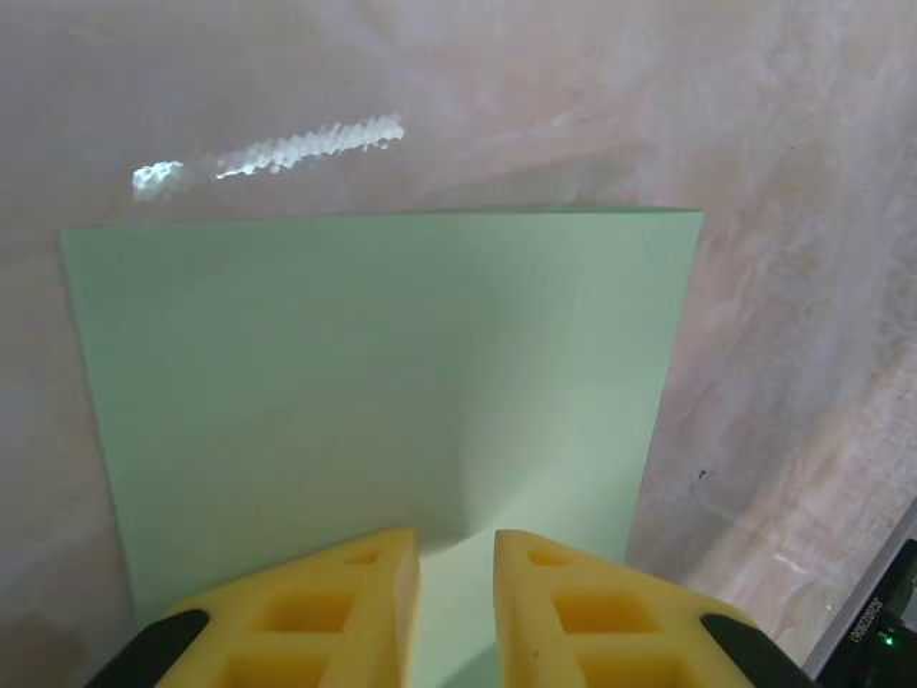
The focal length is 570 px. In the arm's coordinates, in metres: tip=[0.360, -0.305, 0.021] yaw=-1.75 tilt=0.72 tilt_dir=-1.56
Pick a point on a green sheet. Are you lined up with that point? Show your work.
Green sheet: at (317, 383)
Where the gripper would land if lowered straight down: (443, 546)
Gap right in the picture ≈ -0.021 m
Gap up in the picture ≈ 0.036 m
Picture right, in the arm's axes = (cos(yaw), sin(yaw)) = (cos(-1.75), sin(-1.75)) = (-0.178, -0.984)
Picture up, in the arm's axes = (-sin(yaw), cos(yaw)) = (0.984, -0.178)
Move = gap right × picture right + gap up × picture up = -0.021 × (-0.178, -0.984) + 0.036 × (0.984, -0.178) = (0.039, 0.014) m
Goal = tip + move = (0.360, -0.305) + (0.039, 0.014) = (0.399, -0.291) m
Distance to move = √(0.039² + 0.014²) = 0.041 m
Lined up (within 0.02 m)? 0.041 ≥ 0.02, so no
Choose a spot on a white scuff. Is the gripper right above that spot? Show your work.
White scuff: at (275, 154)
Where the gripper would land if lowered straight down: (443, 546)
Gap right in the picture ≈ -0.023 m
Gap up in the picture ≈ 0.063 m
Picture right, in the arm's axes = (cos(yaw), sin(yaw)) = (cos(-1.75), sin(-1.75)) = (-0.178, -0.984)
Picture up, in the arm's axes = (-sin(yaw), cos(yaw)) = (0.984, -0.178)
Move = gap right × picture right + gap up × picture up = -0.023 × (-0.178, -0.984) + 0.063 × (0.984, -0.178) = (0.066, 0.011) m
Goal = tip + move = (0.360, -0.305) + (0.066, 0.011) = (0.426, -0.294) m
Distance to move = √(0.066² + 0.011²) = 0.067 m
Lined up (within 0.02 m)? 0.067 ≥ 0.02, so no
